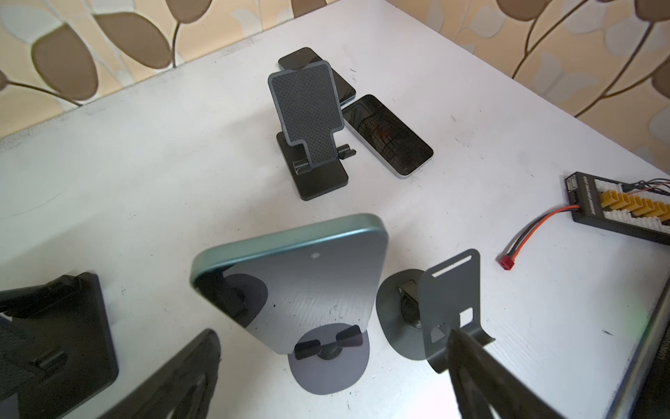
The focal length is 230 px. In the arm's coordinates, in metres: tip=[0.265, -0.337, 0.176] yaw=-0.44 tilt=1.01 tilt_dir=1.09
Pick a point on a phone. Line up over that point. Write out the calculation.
Phone: at (301, 286)
Spot straight below the gripper: (324, 349)
Offset right in the picture: about -0.015 m
Offset up in the picture: about 0.020 m
Picture right, in the arm's axes = (cos(yaw), sin(yaw)) = (cos(-0.44), sin(-0.44)) = (0.905, -0.426)
Picture up, in the arm's axes = (-sin(yaw), cos(yaw)) = (0.426, 0.905)
Move = offset right * picture right + offset up * picture up = -0.015 * (0.905, -0.426) + 0.020 * (0.426, 0.905) = (-0.005, 0.024) m
New position = tip + move = (0.265, -0.337) + (-0.005, 0.024) = (0.260, -0.313) m
Length of the move = sqrt((-0.005)^2 + 0.024^2) = 0.025 m
Lined up to begin with (within 0.02 m)? 0.025 >= 0.02, so no
